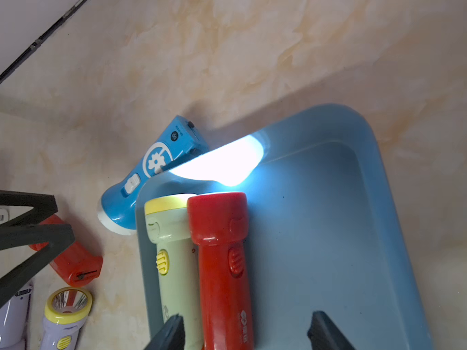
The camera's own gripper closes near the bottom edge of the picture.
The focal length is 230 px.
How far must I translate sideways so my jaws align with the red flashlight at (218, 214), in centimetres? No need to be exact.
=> left: 2
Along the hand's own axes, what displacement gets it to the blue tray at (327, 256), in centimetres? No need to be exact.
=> right: 6, down: 2, forward: 7
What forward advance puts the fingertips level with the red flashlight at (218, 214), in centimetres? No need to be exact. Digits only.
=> 8
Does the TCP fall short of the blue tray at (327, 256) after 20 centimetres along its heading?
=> nope
